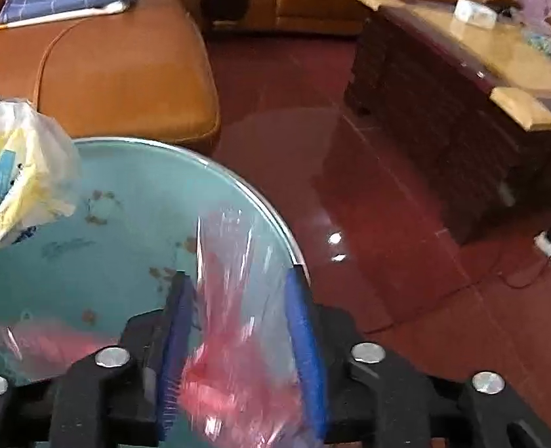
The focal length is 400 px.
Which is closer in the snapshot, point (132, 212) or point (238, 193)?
point (238, 193)

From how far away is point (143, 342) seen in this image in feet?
0.285

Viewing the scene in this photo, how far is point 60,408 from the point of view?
0.204 ft

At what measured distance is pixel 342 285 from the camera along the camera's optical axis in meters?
0.943

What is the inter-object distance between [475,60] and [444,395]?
1.085m

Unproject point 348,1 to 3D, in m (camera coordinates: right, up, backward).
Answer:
(0.372, 1.041, -1.702)

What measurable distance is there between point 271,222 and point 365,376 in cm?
13.7

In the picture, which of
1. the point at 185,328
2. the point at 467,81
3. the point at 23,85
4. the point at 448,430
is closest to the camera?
the point at 448,430

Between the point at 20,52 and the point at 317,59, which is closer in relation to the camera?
the point at 20,52

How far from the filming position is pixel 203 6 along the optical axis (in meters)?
1.507

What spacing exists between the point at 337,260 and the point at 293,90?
79.2 centimetres

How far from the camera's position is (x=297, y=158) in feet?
4.052

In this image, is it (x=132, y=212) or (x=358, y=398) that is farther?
(x=132, y=212)

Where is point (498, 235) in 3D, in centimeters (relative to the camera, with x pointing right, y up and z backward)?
(69.0, -5.3, -111.7)

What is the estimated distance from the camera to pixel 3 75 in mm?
645

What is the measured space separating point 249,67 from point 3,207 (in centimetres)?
158.8

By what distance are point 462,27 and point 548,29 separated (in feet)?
2.283

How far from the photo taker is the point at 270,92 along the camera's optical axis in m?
1.472

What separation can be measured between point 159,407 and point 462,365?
928 millimetres

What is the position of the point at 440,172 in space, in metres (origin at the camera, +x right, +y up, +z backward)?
(0.482, 0.139, -1.105)

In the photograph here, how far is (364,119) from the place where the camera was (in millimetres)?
1427

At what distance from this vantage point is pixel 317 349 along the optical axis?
8.7 centimetres

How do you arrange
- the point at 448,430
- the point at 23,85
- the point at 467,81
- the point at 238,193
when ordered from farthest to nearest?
1. the point at 467,81
2. the point at 23,85
3. the point at 238,193
4. the point at 448,430
